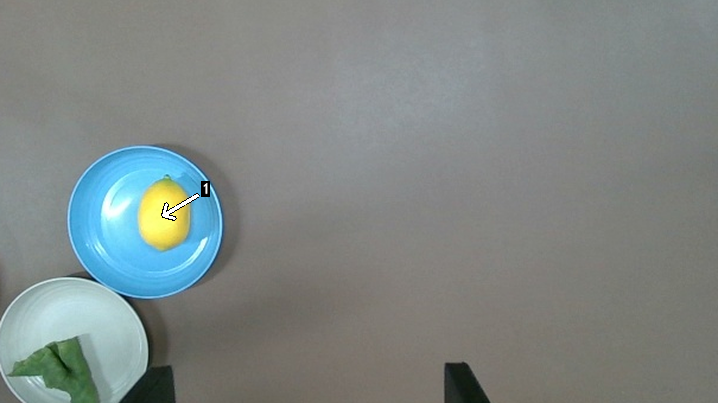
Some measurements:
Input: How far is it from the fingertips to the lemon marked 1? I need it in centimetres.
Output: Looks like 43.6 cm.
